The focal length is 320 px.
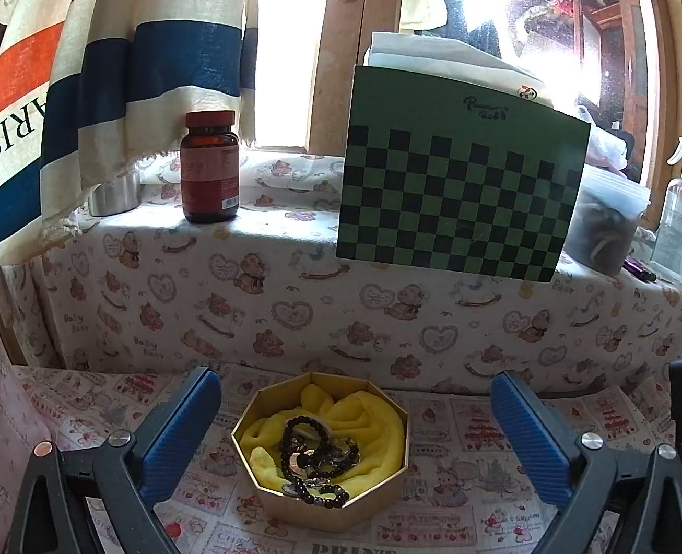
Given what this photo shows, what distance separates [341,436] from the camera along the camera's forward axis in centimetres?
22.0

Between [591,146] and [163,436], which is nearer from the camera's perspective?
[163,436]

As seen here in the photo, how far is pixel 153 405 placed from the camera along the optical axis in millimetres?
260

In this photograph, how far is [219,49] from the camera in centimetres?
20.3

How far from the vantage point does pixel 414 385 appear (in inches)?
12.12

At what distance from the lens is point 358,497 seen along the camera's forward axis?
5.99 inches

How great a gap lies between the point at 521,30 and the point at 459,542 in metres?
1.43

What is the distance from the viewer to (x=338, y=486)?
16.4 cm

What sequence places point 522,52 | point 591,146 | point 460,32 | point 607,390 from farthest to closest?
point 522,52 > point 460,32 > point 591,146 > point 607,390

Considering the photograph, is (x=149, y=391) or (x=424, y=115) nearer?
(x=424, y=115)

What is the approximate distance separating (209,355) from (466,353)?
0.26 m

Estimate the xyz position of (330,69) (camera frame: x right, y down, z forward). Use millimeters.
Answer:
(-15, -252, 331)

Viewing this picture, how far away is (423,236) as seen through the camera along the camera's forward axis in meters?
0.21

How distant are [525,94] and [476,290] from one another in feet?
0.56

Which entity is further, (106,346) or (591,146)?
(591,146)

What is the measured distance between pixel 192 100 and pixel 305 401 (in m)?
0.28

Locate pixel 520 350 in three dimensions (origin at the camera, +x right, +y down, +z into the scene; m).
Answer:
(0.179, 0.074, 0.278)

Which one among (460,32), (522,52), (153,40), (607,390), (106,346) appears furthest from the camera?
(522,52)

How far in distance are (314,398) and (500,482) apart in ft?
0.57

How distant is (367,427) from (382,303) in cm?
10.3

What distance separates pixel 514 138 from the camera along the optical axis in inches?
6.92

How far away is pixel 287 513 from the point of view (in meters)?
0.16

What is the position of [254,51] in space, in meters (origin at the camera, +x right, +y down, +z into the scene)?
(-0.086, -0.217, 0.246)
